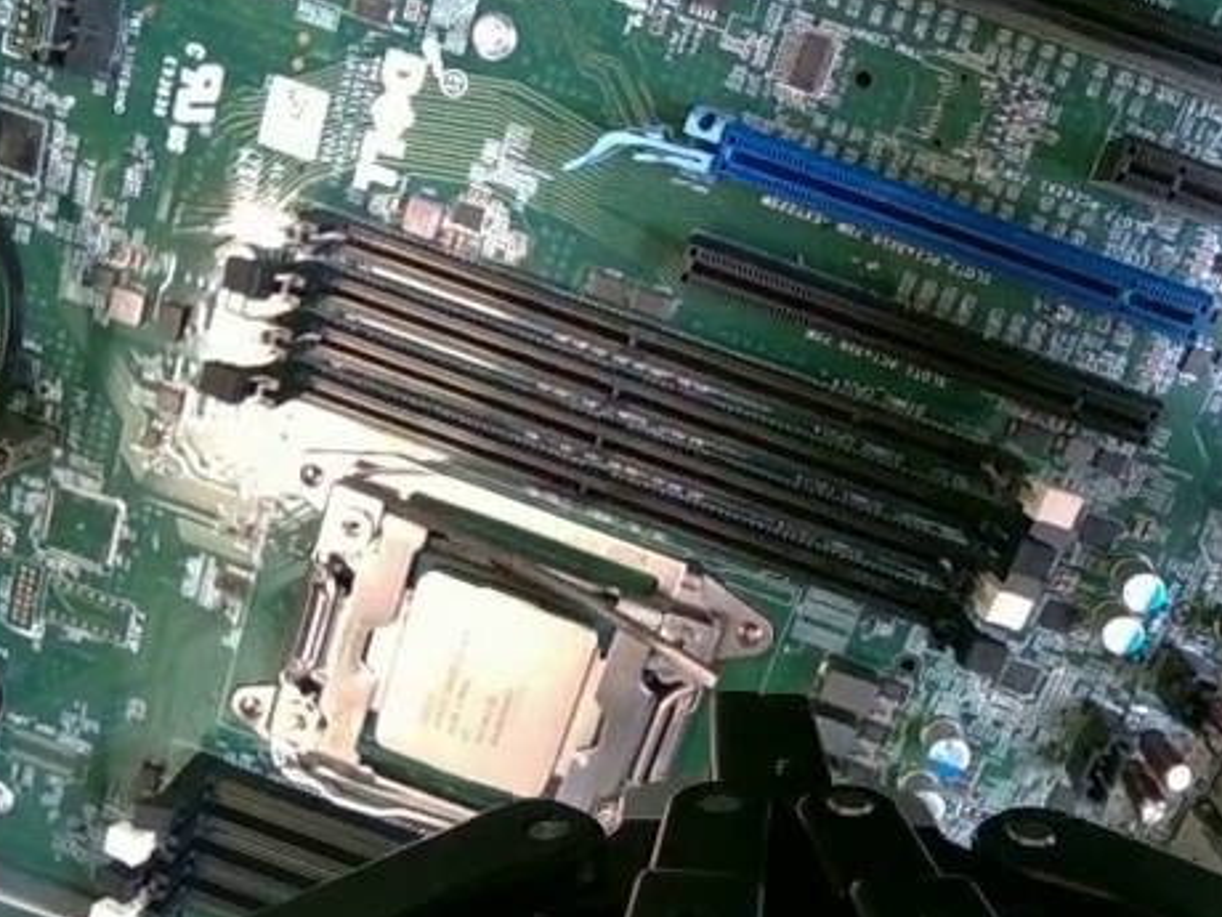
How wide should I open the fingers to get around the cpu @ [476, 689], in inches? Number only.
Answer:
1.7
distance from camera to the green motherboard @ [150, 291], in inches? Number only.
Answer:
8.1
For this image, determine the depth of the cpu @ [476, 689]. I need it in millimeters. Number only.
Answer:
210
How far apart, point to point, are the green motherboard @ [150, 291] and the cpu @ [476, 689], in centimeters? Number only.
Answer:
10.2
